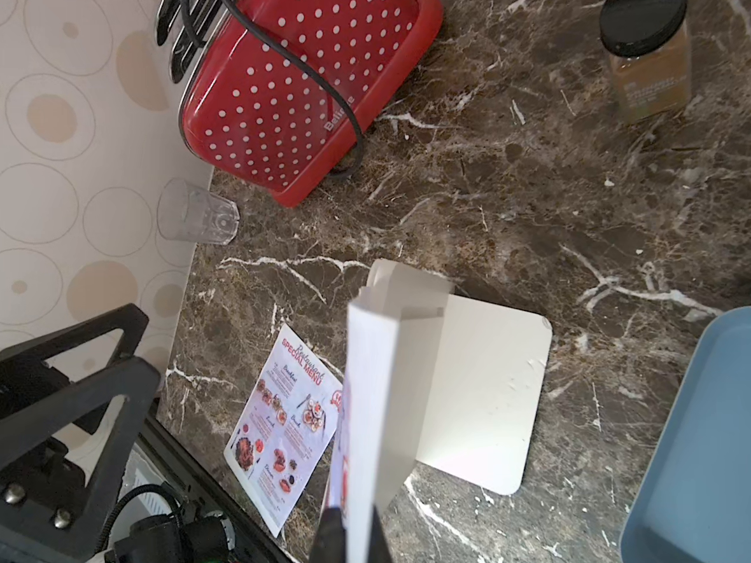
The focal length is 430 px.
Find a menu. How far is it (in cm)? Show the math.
Pixel: (293, 407)
Opposite edges: (251, 499), (318, 359)
Size in the image = √((318 - 251)² + (499 - 359)²) = 155 px
Actual size ≈ 20.6 cm
Distance from the camera = focal length × actual size / size in the image = 430 × 20.6 / 155 = 57.1 cm
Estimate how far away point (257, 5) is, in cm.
35.3
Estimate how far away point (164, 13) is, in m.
0.437
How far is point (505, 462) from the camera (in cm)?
36.1
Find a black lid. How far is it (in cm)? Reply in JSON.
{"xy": [645, 4], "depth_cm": 24.9}
